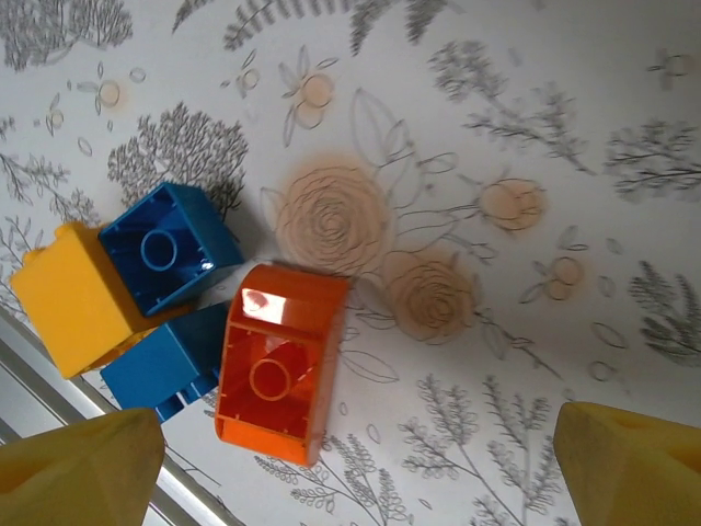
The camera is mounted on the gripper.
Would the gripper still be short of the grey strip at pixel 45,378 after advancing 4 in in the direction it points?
Nope

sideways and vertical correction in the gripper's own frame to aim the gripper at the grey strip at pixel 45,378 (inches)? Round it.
5 in to the left, then 2 in down

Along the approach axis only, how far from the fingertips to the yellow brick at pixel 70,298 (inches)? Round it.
2 in

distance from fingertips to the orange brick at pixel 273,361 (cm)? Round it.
4 cm

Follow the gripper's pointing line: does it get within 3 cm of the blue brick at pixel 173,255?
Nope

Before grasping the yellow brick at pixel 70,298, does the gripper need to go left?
Yep

